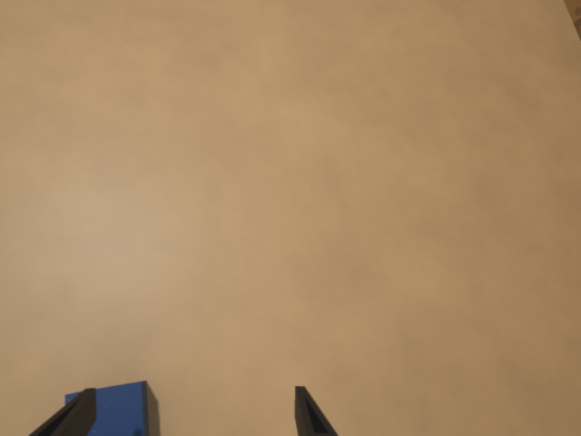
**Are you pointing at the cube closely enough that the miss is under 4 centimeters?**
No

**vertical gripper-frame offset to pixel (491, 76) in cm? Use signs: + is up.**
18.7

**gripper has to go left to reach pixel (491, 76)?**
No

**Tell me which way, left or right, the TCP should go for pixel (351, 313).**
right

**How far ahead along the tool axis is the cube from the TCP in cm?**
4.9

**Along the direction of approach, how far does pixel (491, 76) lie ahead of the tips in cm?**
25.6

